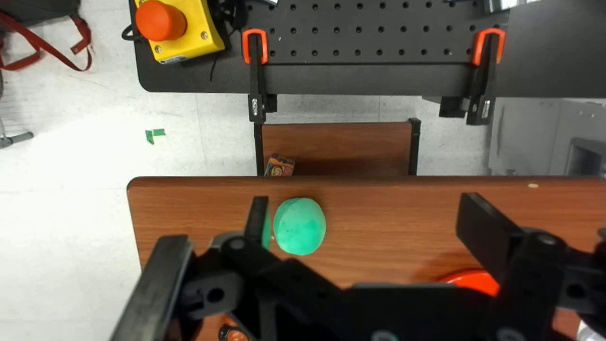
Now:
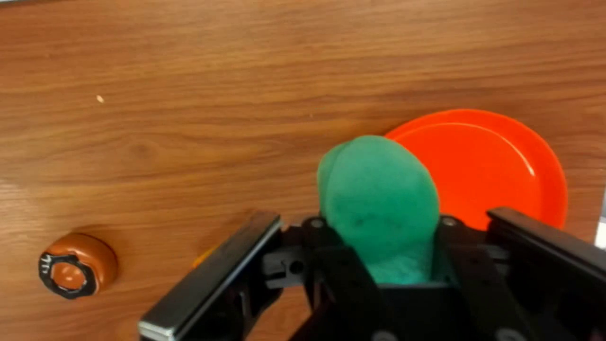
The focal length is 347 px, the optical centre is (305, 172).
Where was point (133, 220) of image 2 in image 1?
hidden
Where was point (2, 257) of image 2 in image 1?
hidden
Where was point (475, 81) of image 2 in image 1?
hidden
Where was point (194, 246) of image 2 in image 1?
hidden
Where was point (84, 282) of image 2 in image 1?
out of view
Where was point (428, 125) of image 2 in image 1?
[472, 276]
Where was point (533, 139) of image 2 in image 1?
hidden
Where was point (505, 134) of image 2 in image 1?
hidden
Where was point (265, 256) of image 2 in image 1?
on the gripper
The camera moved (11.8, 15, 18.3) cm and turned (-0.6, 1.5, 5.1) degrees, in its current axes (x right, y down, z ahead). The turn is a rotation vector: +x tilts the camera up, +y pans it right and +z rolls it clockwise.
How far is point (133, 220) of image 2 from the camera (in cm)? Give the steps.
In image 1: hidden, so can't triangulate
Depth ≈ 31.9 cm
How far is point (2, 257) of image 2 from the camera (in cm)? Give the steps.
In image 1: hidden, so can't triangulate
Depth ≈ 33.4 cm
